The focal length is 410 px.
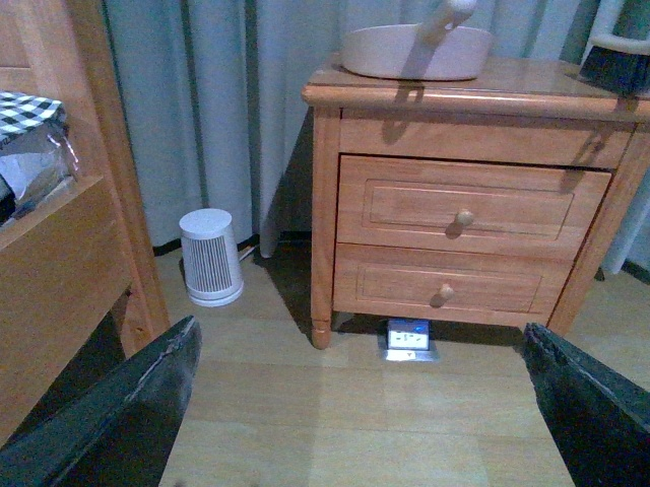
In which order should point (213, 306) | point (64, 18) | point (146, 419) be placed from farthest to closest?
1. point (213, 306)
2. point (64, 18)
3. point (146, 419)

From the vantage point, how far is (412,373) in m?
0.749

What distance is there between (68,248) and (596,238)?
709 mm

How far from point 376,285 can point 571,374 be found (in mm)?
626

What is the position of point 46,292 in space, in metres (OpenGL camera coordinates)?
(-0.267, -0.042, -0.386)

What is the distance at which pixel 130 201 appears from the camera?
52.8 centimetres

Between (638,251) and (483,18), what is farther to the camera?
(638,251)

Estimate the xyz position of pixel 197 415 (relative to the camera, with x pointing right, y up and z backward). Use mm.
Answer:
(-212, -277, -671)

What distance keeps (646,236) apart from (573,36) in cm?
51.5

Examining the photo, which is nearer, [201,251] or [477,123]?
[477,123]

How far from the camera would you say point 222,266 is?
34.89 inches

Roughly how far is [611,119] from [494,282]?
0.289 meters

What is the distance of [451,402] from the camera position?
697mm

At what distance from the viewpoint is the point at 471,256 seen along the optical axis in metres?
0.656

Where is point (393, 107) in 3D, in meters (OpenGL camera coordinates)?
(0.091, 0.187, -0.532)

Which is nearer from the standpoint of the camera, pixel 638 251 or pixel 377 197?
pixel 377 197

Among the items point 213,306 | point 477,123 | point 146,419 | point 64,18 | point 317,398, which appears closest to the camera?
point 146,419

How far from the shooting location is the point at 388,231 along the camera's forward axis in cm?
64.3

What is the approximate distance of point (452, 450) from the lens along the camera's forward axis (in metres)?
0.626

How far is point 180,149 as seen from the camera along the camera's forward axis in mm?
882

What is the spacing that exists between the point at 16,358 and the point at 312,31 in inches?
29.02

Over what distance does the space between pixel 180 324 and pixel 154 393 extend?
2.8cm

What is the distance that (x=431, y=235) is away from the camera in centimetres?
64.0
